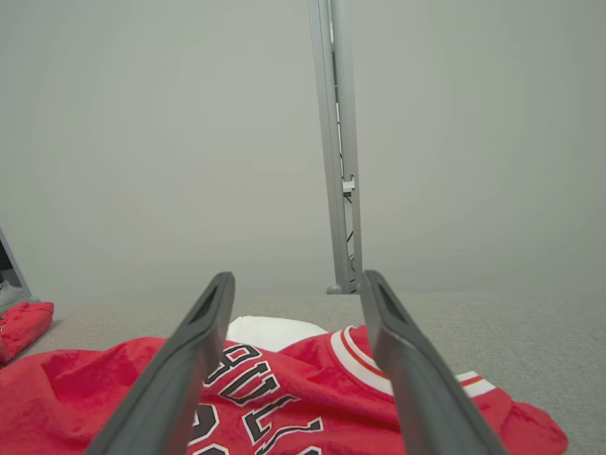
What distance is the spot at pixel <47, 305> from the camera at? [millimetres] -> ~456 mm.
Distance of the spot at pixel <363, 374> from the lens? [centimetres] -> ~21.8 cm.
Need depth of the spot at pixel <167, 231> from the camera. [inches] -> ~29.9 in.
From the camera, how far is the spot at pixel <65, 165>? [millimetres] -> ~739 mm.
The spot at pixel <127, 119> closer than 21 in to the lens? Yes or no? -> No.
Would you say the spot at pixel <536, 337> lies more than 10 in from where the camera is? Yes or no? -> Yes.
